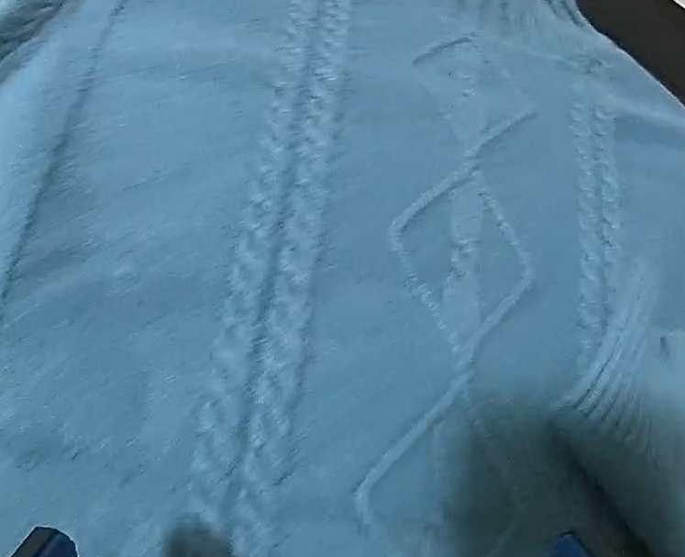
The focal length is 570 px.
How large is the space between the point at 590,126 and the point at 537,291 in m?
0.098

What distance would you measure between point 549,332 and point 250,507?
0.370ft

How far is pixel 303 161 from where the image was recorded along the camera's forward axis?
0.601 feet

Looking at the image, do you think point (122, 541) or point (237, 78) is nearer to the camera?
point (122, 541)

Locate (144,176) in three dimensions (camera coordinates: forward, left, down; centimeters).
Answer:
(16.9, 6.1, -3.3)

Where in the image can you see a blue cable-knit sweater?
[230,256]

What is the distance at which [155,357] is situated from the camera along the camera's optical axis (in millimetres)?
148

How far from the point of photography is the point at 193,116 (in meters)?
0.182

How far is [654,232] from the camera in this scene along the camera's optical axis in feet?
0.725

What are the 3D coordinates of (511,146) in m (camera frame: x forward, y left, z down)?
(0.215, -0.066, -0.053)

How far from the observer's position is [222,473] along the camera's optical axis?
5.49 inches

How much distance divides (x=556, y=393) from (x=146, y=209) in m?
0.142

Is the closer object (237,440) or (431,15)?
(237,440)

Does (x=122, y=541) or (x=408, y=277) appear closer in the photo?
(x=122, y=541)

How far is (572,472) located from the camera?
168mm

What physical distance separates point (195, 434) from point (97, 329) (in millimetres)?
40

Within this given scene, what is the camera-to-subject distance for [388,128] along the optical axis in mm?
200

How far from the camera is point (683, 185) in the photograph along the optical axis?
24.2cm
